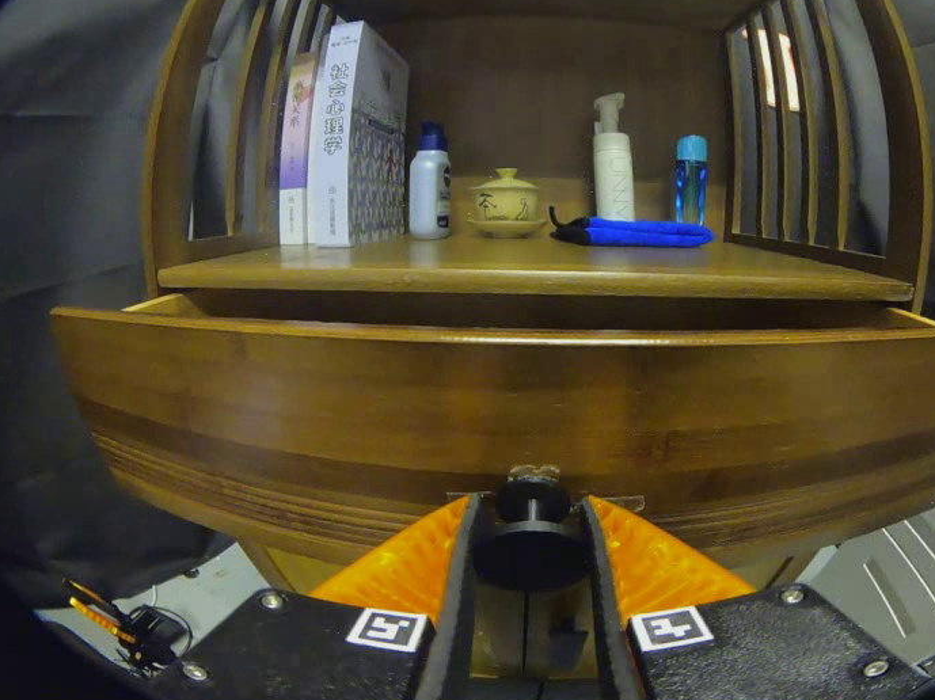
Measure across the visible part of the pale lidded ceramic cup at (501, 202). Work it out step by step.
Real size ≈ 6.7 cm
Edges: (472, 202), (539, 202)
Apparent size = 539 - 472 = 67 px
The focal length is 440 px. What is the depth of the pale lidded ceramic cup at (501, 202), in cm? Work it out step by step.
Depth = focal length × real size / apparent size = 440 × 6.7 / 67 = 44.0 cm
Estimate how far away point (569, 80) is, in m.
0.501
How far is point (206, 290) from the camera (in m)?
0.240
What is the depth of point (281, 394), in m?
0.143
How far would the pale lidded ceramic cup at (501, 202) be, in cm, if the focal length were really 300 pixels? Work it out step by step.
Depth = focal length × real size / apparent size = 300 × 6.7 / 67 = 30.0 cm
